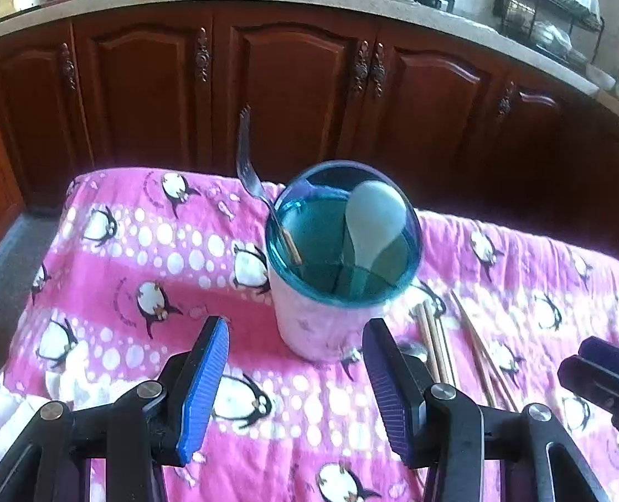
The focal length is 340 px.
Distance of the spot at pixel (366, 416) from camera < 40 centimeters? Yep.
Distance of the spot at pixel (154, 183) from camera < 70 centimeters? Yep.
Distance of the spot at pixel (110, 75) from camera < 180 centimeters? Yep.
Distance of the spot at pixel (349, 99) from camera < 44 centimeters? Nope.
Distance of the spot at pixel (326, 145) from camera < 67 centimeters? Nope.
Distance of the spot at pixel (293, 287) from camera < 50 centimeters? Yep.
